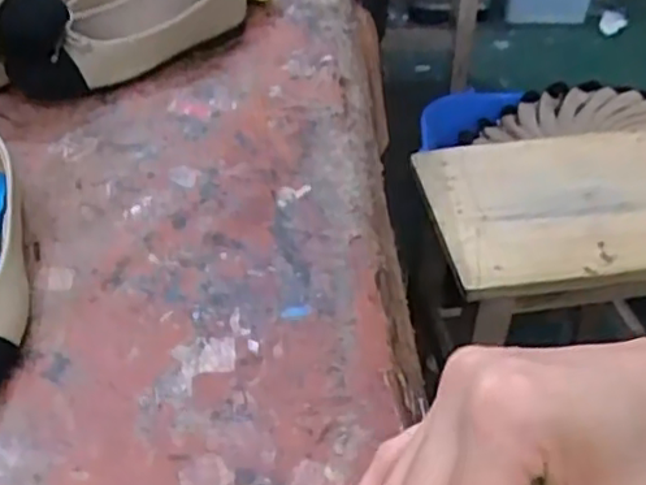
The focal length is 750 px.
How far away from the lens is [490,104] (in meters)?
1.49

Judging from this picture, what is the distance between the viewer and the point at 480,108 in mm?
1441

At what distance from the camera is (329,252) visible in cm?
52.9

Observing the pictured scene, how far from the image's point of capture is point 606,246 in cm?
81.0

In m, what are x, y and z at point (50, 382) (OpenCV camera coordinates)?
(-0.167, 0.086, 0.447)

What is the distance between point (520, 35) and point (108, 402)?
5.541 ft

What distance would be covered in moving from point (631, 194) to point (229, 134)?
492mm

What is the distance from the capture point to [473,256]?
2.656 feet

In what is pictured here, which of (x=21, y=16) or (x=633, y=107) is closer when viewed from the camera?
(x=21, y=16)

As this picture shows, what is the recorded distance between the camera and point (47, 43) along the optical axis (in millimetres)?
640

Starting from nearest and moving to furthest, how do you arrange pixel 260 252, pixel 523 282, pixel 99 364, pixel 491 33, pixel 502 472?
1. pixel 502 472
2. pixel 99 364
3. pixel 260 252
4. pixel 523 282
5. pixel 491 33

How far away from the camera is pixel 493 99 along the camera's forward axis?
4.946 feet

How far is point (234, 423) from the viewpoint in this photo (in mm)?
430

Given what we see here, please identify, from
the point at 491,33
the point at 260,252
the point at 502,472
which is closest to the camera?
the point at 502,472

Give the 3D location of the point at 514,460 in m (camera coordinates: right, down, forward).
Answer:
(0.049, 0.056, 0.196)

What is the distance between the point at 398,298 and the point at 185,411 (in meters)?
0.18

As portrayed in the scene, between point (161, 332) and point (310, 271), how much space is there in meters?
0.11

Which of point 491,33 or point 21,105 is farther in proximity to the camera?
point 491,33

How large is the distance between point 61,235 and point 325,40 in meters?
0.33

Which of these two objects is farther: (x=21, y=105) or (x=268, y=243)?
(x=21, y=105)

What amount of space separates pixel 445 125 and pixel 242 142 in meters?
0.81

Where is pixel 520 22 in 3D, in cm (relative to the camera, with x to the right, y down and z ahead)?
(49.3, -55.1, 192.6)

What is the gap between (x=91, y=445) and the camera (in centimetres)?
41.6
